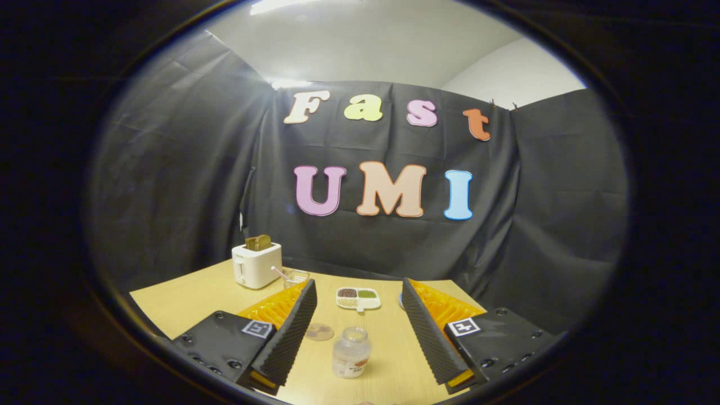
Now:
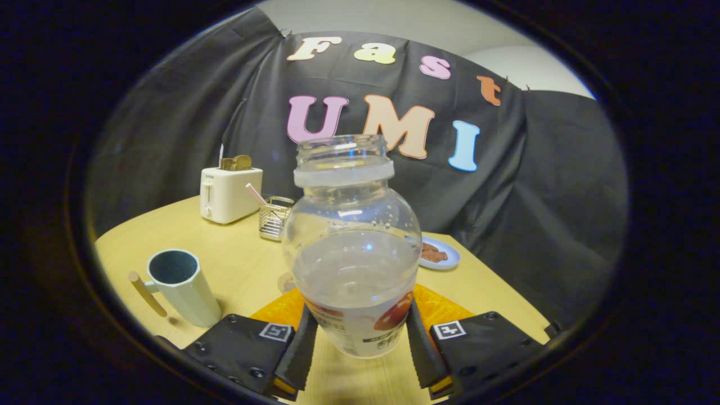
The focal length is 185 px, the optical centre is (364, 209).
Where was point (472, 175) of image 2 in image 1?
[469, 222]
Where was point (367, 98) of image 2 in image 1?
[361, 165]
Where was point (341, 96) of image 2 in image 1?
[339, 165]
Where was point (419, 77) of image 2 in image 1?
[408, 129]
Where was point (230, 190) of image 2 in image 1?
[258, 267]
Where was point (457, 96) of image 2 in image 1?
[446, 143]
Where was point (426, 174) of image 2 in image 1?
[424, 229]
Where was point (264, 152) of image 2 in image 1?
[279, 221]
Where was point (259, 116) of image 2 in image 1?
[270, 186]
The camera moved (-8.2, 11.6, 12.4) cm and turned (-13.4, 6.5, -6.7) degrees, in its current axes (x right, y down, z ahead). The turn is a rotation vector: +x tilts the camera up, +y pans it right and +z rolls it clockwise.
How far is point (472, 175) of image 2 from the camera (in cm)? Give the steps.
Match in image 1: (469, 222)
Lens distortion: too large to triangulate
Depth by eye ≈ 74.9 cm
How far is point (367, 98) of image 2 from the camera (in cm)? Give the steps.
Match in image 1: (361, 165)
Lens distortion: too large to triangulate
Depth by eye ≈ 72.2 cm
